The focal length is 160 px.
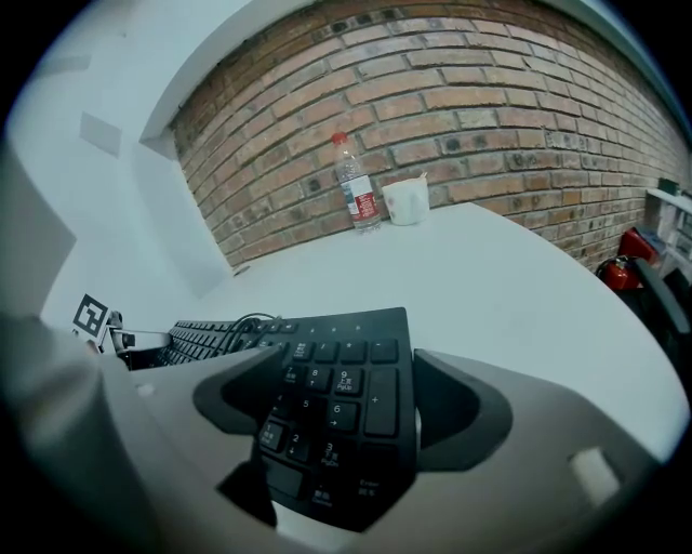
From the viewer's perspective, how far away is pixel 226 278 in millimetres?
510

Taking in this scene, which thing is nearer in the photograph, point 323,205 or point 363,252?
point 363,252

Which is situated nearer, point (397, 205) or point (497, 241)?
point (497, 241)

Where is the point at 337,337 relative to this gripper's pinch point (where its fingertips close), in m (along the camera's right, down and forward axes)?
(0.001, -0.009, 0.000)

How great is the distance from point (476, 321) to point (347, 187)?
0.32 m

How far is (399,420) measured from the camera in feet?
0.20

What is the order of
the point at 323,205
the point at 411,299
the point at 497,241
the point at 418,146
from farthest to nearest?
the point at 323,205 > the point at 418,146 > the point at 497,241 > the point at 411,299

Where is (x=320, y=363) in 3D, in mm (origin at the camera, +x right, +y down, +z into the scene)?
(-17, 58, 96)

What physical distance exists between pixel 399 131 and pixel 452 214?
22.8 cm

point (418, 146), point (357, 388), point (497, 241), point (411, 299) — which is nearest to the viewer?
point (357, 388)

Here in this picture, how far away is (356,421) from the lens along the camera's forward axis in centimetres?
6.4

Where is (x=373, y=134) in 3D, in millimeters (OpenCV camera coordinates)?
(63, -323, 316)

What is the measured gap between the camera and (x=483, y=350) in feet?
0.28

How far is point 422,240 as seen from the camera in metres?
0.25

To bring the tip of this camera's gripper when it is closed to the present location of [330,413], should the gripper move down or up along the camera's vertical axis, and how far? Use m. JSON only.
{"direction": "down", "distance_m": 0.021}

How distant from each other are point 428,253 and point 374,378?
185 millimetres

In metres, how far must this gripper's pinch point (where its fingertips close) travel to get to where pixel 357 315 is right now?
0.03

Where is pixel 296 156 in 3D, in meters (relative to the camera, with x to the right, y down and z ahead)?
(-0.131, -0.306, 0.371)

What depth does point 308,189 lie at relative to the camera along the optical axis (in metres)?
0.41

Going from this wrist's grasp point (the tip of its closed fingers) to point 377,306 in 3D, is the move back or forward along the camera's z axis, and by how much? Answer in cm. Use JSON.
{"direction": "forward", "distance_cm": 5.7}

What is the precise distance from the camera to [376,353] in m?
0.10

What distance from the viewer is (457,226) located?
25.2cm

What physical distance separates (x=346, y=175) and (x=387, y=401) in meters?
0.36

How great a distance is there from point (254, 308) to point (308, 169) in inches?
14.28

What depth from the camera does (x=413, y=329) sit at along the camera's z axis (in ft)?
0.41

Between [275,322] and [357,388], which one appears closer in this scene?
[357,388]

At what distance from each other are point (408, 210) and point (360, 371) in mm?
315
